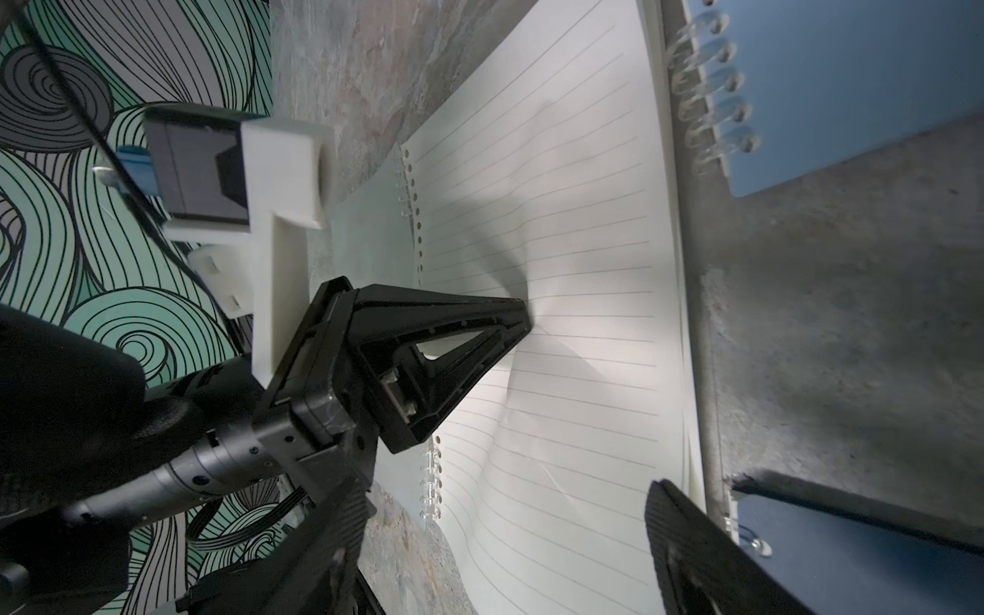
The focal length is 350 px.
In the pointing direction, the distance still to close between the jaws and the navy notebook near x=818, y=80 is 52 mm.
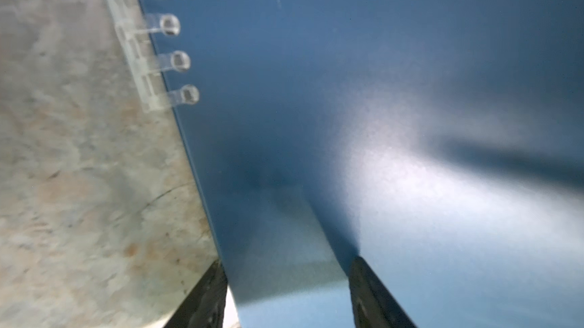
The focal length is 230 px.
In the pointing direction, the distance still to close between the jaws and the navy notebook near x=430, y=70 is 10 mm.
